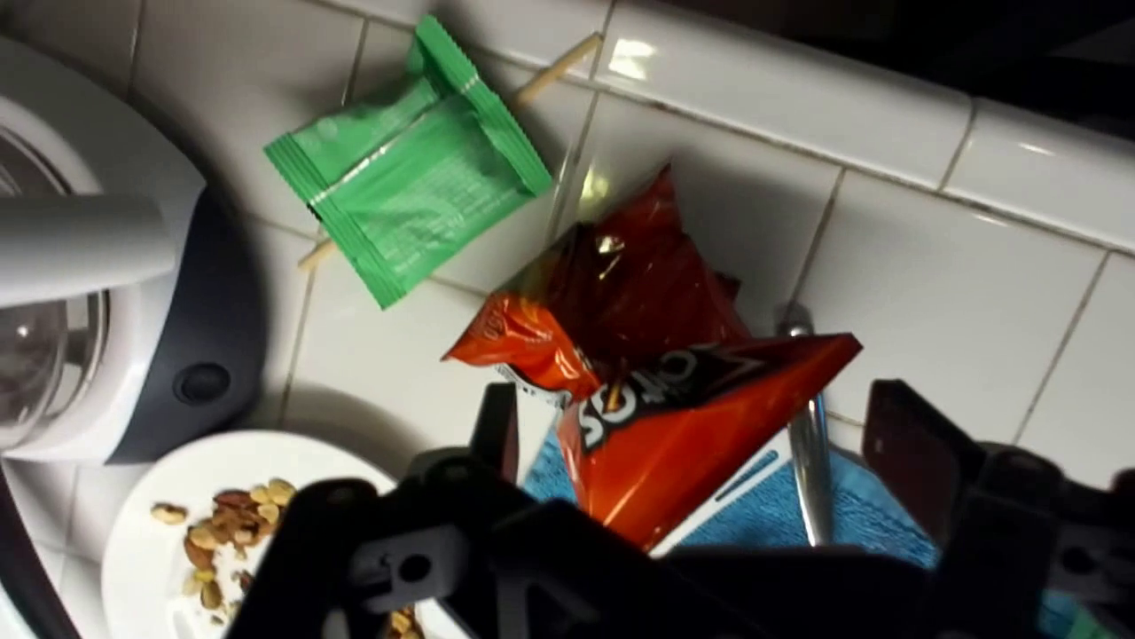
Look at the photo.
the wooden stick at pixel (521, 98) camera range (inches)	11.4
width across the green packet (inches)	3.9
